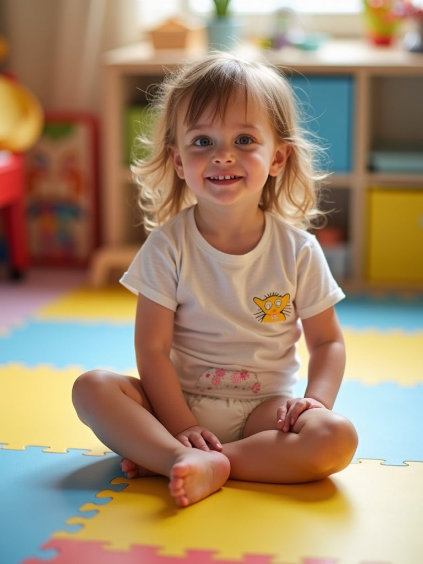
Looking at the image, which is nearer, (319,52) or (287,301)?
(287,301)

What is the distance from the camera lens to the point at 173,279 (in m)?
1.19

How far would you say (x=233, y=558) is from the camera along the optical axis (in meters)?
0.89

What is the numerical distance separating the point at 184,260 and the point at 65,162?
4.51ft

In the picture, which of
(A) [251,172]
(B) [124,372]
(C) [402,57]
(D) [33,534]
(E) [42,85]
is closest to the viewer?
(D) [33,534]

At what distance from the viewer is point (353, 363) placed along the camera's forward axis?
161 cm

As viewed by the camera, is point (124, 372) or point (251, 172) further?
point (124, 372)

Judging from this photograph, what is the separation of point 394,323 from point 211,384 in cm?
83

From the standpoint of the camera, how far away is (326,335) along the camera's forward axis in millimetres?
1205

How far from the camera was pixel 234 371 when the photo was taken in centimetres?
118

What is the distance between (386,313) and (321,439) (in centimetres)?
98

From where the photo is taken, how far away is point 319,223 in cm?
242

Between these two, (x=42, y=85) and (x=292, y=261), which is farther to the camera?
(x=42, y=85)

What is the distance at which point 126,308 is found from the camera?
79.4 inches

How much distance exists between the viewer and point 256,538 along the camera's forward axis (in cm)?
93

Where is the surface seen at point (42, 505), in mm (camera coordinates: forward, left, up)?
(1010, 207, -274)

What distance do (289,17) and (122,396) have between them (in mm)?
1532

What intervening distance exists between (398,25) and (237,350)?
1.50 m

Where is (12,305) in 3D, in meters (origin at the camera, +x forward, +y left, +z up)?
(2.04, 0.49, -0.06)

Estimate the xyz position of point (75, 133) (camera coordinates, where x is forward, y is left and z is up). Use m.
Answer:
(2.44, 0.40, 0.44)

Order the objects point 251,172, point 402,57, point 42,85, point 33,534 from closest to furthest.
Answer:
point 33,534 → point 251,172 → point 402,57 → point 42,85

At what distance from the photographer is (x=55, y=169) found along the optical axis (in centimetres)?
247

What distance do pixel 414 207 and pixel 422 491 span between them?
119cm
